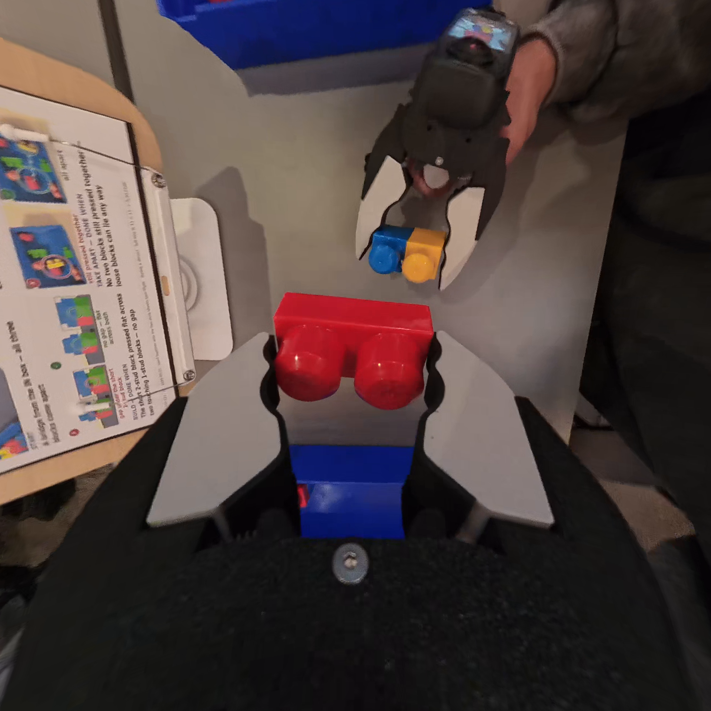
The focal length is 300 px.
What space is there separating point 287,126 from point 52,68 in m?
0.210

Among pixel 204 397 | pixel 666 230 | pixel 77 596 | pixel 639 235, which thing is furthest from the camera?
pixel 639 235

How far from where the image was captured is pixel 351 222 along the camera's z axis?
38.3 centimetres

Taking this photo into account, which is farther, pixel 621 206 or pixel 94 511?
pixel 621 206

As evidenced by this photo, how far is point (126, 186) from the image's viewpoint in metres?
0.269

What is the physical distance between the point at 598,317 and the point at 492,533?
45.9cm

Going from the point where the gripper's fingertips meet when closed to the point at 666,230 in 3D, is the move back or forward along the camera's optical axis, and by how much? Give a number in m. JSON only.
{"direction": "forward", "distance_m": 0.167}

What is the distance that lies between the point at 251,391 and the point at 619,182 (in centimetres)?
48.2

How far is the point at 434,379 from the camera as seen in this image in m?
0.102

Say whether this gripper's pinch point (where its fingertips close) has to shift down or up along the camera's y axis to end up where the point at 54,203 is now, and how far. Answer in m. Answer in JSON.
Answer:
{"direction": "up", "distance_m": 0.112}

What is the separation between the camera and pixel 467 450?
7.3 centimetres

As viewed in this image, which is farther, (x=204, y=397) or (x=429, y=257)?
(x=429, y=257)

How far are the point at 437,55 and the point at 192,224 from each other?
14.83 inches

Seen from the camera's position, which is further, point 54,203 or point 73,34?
point 73,34

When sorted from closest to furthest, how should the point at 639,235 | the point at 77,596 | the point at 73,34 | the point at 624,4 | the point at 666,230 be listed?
1. the point at 77,596
2. the point at 624,4
3. the point at 666,230
4. the point at 639,235
5. the point at 73,34

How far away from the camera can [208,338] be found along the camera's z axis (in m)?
0.453

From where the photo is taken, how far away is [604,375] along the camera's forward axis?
16.25 inches

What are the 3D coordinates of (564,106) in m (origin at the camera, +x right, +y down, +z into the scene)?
(0.219, -0.261, 0.313)

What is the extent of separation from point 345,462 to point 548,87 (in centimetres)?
44.5

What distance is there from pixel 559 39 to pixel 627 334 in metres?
0.305

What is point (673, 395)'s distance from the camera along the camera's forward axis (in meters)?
0.309

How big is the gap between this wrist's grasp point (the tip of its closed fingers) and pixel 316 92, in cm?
36.6

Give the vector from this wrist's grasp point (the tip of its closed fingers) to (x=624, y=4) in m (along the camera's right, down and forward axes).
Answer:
(0.200, -0.249, 0.077)

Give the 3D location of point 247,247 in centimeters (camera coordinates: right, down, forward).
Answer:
(-14.9, -14.9, 41.2)

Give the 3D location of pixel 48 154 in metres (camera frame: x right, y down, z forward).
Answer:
(-0.239, -0.156, 0.232)

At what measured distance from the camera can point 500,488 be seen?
0.211ft

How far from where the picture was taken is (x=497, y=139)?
217 millimetres
